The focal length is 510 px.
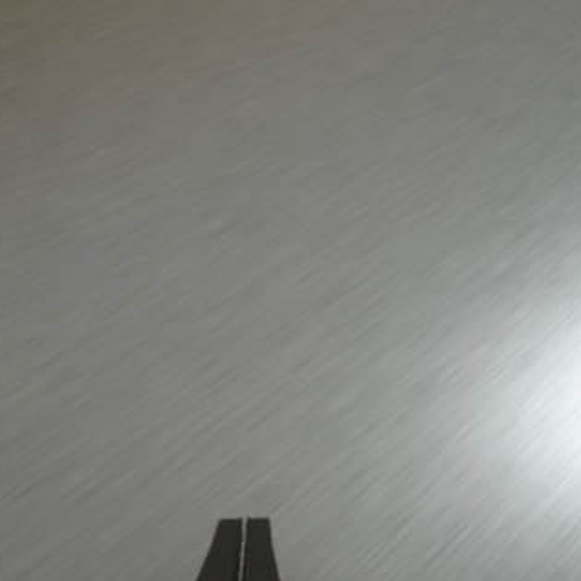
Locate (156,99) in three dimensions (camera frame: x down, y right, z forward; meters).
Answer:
(-0.130, -0.095, 0.380)

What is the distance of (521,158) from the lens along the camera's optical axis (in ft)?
1.29

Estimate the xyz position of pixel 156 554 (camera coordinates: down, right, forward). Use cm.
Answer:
(11.7, -6.0, 21.1)

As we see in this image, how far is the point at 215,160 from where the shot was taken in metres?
0.35

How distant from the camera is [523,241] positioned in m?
0.35

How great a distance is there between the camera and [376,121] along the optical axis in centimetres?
39.5

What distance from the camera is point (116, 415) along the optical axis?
24.6 centimetres

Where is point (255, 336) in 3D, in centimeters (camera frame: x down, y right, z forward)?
(2.6, -2.0, 28.1)

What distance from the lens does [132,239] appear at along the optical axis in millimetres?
309

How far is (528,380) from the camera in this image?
28.6 centimetres

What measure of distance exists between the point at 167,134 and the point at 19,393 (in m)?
0.20

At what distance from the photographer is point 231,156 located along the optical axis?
0.36 m

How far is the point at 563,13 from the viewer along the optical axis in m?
0.51
